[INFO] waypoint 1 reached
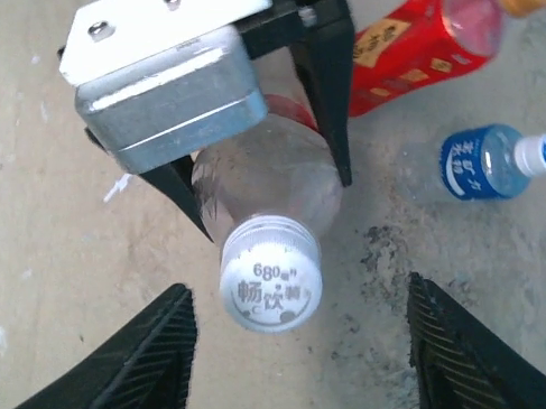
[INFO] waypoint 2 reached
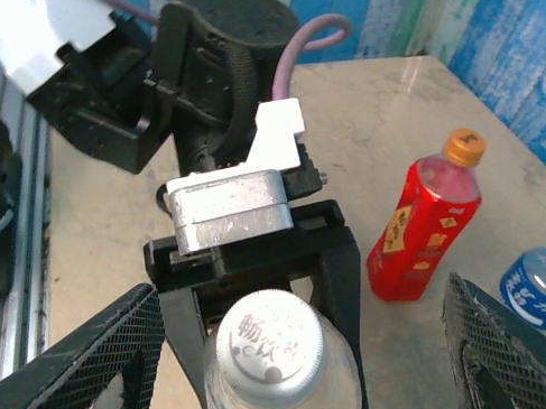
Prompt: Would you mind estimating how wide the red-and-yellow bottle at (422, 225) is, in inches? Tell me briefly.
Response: To grasp the red-and-yellow bottle at (422, 225), the gripper must open about 2.5 inches.

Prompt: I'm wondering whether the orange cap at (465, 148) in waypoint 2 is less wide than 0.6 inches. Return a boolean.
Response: false

